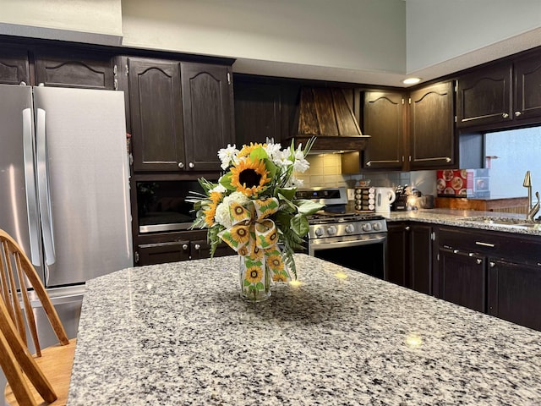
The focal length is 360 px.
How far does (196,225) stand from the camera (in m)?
1.05

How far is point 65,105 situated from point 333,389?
80.0 inches

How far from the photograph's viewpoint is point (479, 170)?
136 inches

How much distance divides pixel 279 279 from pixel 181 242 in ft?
5.59

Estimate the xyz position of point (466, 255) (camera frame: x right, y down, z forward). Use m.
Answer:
(1.48, 0.40, 2.75)

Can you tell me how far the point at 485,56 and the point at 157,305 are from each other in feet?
9.77

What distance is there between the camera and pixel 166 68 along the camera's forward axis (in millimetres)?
2529

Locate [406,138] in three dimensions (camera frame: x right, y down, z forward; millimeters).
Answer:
(1376, -656, 3680)

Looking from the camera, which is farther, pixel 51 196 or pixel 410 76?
pixel 410 76

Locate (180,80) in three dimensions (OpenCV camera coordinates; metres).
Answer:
(-0.64, -0.86, 2.57)

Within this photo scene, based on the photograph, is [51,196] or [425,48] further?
[425,48]

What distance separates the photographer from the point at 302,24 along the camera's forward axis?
2.81m

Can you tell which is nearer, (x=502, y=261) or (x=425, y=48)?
(x=502, y=261)

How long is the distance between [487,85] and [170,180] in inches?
103

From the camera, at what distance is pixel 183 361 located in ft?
2.31

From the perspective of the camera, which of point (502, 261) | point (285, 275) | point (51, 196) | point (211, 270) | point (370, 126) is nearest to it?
point (285, 275)

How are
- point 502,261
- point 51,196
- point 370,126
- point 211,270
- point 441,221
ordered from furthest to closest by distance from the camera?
point 370,126, point 441,221, point 502,261, point 51,196, point 211,270

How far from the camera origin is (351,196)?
3736 mm

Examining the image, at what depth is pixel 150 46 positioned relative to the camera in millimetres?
2410

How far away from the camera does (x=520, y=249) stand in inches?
93.1

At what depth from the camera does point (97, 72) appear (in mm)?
2398

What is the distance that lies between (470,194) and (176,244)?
2.81 meters

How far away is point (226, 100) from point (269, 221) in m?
1.96
